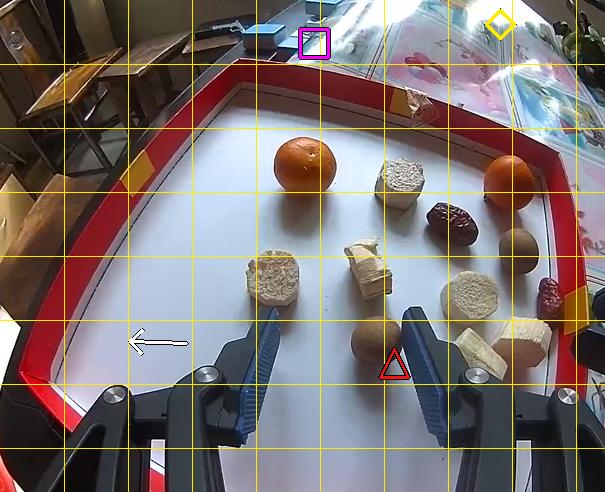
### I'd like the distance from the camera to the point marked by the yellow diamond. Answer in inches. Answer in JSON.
{"answer_in": 12.4}

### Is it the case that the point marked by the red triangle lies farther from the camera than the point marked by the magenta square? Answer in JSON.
{"answer": false}

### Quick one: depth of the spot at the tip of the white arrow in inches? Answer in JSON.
{"answer_in": 5.6}

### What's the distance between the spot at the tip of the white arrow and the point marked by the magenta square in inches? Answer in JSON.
{"answer_in": 11.3}

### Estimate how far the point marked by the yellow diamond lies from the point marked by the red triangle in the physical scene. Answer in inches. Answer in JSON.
{"answer_in": 18.9}

